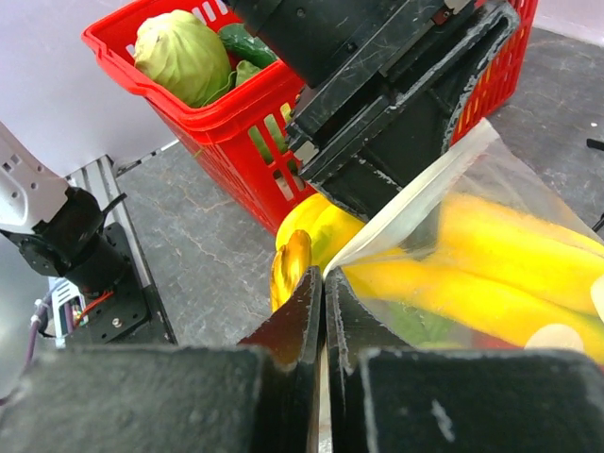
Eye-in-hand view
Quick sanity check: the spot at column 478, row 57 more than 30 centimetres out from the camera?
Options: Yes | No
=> No
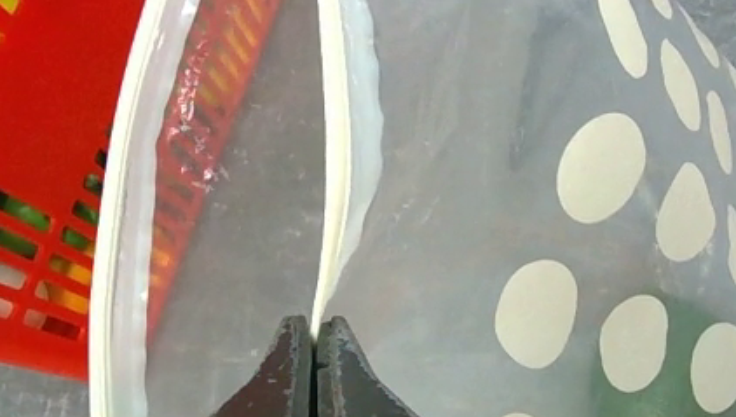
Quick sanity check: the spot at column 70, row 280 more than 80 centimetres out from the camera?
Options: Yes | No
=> No
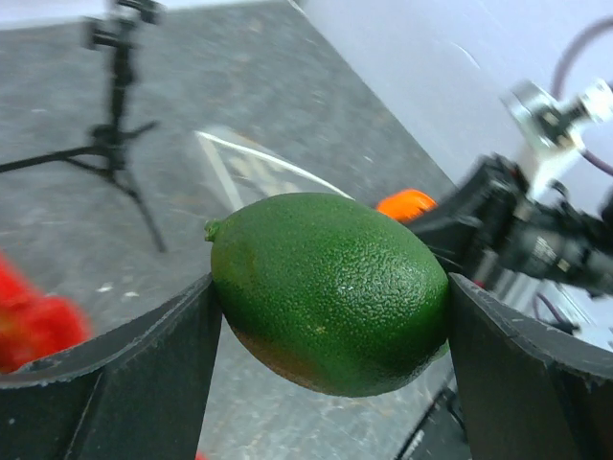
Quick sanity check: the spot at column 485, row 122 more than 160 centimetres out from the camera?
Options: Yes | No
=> No
